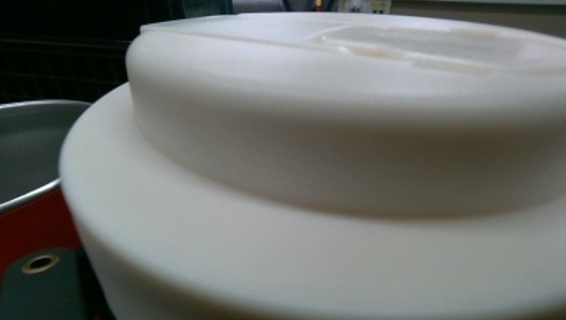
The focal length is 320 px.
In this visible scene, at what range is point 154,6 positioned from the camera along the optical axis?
3.566 ft

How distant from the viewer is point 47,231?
0.08 metres

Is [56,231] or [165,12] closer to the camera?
[56,231]

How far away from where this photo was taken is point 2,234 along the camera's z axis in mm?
80

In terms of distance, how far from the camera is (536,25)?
1.13 m

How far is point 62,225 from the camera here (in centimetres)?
8.3

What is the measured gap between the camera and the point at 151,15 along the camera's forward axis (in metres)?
1.08

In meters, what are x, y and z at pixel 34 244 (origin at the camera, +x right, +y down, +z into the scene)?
(-0.066, 0.023, 0.083)

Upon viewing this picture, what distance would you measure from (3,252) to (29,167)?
0.08 metres

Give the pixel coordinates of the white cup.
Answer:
[337, 170]

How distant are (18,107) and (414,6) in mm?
1328

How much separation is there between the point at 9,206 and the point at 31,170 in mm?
75

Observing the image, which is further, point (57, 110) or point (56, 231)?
point (57, 110)

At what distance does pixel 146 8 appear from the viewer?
105.6cm

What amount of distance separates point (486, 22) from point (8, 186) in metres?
1.43

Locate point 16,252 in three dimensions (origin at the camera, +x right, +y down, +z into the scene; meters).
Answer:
(-0.068, 0.024, 0.080)

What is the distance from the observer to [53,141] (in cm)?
14.1

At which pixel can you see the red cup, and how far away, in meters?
(10, 231), 0.082 meters
